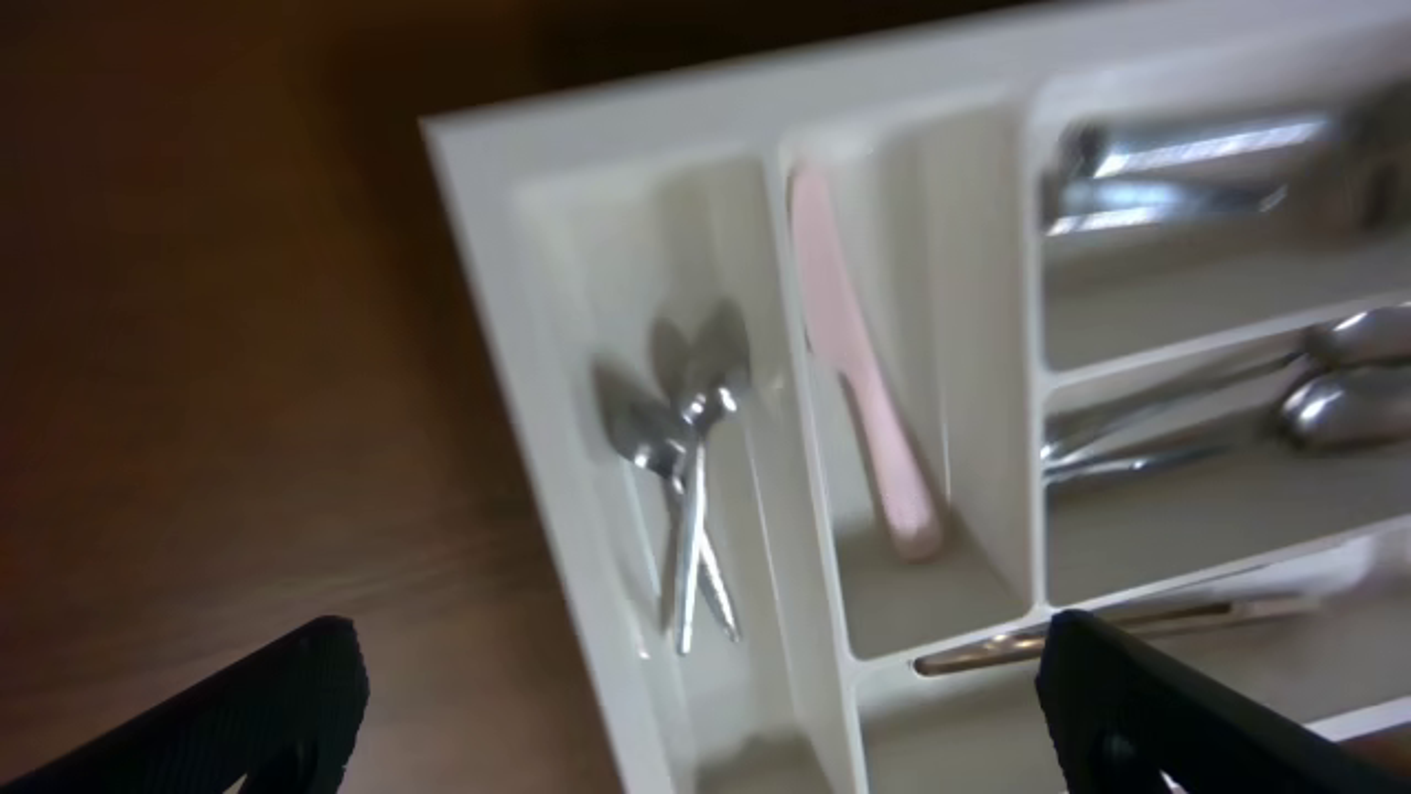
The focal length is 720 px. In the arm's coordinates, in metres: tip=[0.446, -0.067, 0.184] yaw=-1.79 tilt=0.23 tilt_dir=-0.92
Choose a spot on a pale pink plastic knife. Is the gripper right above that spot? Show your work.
Pale pink plastic knife: pixel (841, 342)
Going straight down, the gripper lands at: (634, 351)
Error right in the image ≈ 0.081 m
Error up in the image ≈ 0.002 m
Image right, in the arm's axes = (cos(yaw), sin(yaw)) = (cos(-1.79), sin(-1.79)) = (-0.217, -0.976)
Image up, in the arm's axes = (-sin(yaw), cos(yaw)) = (0.976, -0.217)
Move = error right × image right + error up × image up = 0.081 × (-0.217, -0.976) + 0.002 × (0.976, -0.217) = (-0.016, -0.079) m
Goal = tip + move = (0.446, -0.067) + (-0.016, -0.079) = (0.430, -0.146) m
Length of the move = √((-0.016)² + (-0.079)²) = 0.081 m
Lined up (within 0.02 m)? 0.081 ≥ 0.02, so no
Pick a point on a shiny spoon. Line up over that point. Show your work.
Shiny spoon: pixel (1345, 411)
Going straight down, the gripper lands at: (634, 351)
Error right in the image ≈ 0.306 m
Error up in the image ≈ -0.029 m
Image right, in the arm's axes = (cos(yaw), sin(yaw)) = (cos(-1.79), sin(-1.79)) = (-0.217, -0.976)
Image up, in the arm's axes = (-sin(yaw), cos(yaw)) = (0.976, -0.217)
Move = error right × image right + error up × image up = 0.306 × (-0.217, -0.976) + (-0.029) × (0.976, -0.217) = (-0.095, -0.292) m
Goal = tip + move = (0.446, -0.067) + (-0.095, -0.292) = (0.351, -0.359) m
Length of the move = √((-0.095)² + (-0.292)²) = 0.307 m
Lined up to begin with (within 0.02 m)? 0.307 ≥ 0.02, so no
